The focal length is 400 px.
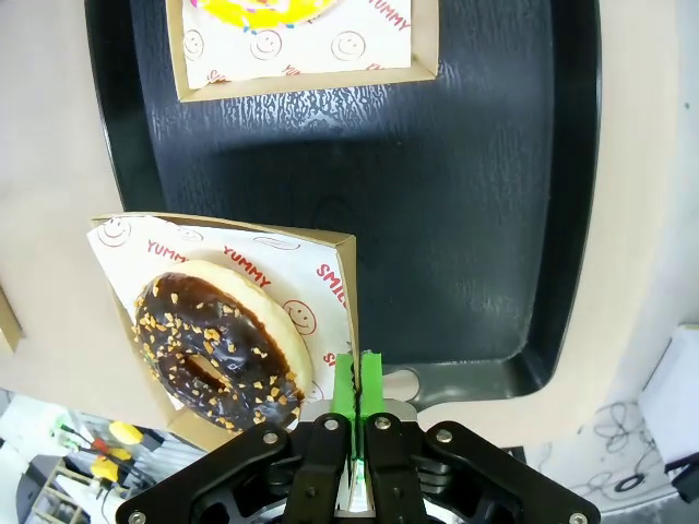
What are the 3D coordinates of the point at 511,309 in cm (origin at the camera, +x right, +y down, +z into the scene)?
(11.3, 2.7, 26.3)

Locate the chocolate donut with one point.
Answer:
[212, 356]

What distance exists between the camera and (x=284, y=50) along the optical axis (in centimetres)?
17.2

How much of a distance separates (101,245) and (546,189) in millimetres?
243

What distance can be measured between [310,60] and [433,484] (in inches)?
7.25

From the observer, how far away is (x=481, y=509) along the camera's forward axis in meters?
0.081

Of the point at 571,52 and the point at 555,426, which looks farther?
the point at 555,426

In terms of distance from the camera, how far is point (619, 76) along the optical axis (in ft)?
0.587

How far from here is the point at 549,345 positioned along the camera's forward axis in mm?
256

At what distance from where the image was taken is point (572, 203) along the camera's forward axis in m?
0.205

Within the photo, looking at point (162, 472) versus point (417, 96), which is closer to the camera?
point (417, 96)

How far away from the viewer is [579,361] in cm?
28.6

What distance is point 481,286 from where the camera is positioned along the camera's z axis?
257 millimetres

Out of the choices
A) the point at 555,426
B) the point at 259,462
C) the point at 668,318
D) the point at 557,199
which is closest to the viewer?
the point at 259,462

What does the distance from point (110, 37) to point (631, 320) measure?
425 mm

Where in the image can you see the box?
(346, 284)

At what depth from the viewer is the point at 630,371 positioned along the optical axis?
1364mm

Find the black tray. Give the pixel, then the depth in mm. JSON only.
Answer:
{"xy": [458, 195], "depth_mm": 227}

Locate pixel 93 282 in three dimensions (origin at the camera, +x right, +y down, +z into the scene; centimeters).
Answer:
(-22.9, 0.9, 30.2)

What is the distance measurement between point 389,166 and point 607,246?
0.533ft
